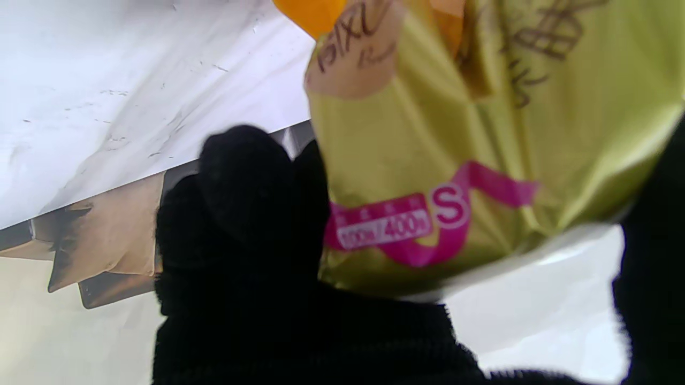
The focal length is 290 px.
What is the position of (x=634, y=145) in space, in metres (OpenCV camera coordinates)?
(0.053, -0.009, 0.052)

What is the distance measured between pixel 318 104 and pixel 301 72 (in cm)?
22.8

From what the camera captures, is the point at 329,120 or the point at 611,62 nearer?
the point at 611,62

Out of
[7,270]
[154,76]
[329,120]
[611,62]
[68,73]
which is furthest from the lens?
[7,270]

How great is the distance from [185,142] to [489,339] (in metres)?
0.463

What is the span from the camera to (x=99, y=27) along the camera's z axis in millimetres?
160

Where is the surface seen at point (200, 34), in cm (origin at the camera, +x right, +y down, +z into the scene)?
(-9.2, -10.5, 19.1)

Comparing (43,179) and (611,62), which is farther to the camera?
(43,179)

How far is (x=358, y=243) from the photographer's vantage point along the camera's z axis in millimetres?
67

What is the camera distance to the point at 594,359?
368 mm

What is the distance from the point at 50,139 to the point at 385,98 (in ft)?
1.084

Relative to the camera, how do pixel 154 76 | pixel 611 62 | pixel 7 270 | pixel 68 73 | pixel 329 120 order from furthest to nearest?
pixel 7 270 > pixel 154 76 > pixel 68 73 > pixel 329 120 > pixel 611 62

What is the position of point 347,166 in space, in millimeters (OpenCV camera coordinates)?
(1, -6, 67)

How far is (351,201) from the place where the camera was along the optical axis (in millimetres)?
67

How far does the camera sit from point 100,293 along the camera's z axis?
17.46 inches

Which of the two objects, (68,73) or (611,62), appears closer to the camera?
(611,62)

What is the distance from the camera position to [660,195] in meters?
0.058

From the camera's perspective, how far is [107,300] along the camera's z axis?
44.1cm

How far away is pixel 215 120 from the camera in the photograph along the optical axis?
0.328 meters

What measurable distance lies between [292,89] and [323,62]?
246 millimetres

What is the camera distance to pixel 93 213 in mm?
460

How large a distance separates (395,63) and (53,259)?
0.633 metres

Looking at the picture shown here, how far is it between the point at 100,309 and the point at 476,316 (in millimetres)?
549
